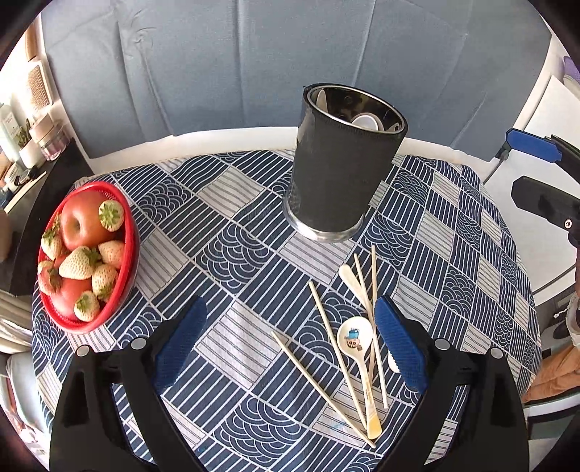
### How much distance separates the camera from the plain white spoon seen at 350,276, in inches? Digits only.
10.2

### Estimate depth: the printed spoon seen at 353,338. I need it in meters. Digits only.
0.222

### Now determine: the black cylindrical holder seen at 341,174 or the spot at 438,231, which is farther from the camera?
spot at 438,231

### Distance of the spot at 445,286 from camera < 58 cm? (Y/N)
Y

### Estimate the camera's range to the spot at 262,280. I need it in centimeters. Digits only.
25.0

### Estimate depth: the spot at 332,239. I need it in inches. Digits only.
11.2

